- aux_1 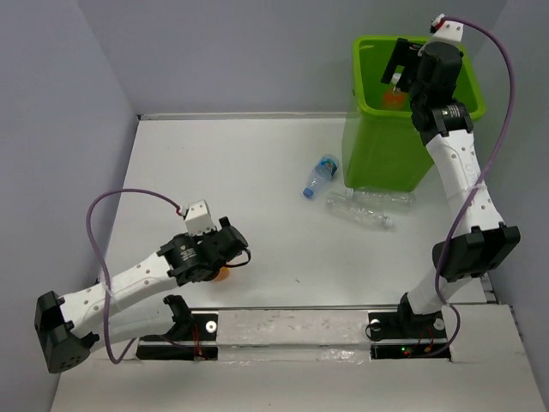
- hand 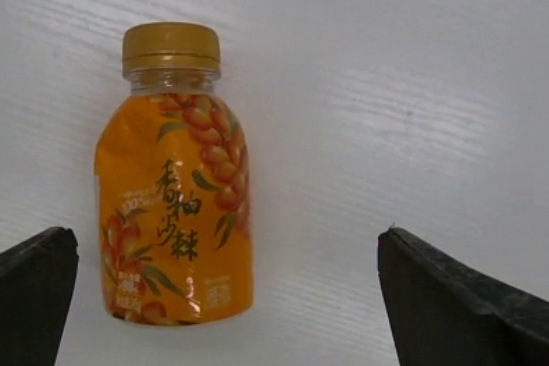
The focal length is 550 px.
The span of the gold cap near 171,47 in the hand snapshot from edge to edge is 1.8 cm.
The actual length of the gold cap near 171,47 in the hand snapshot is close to 3.7 cm.
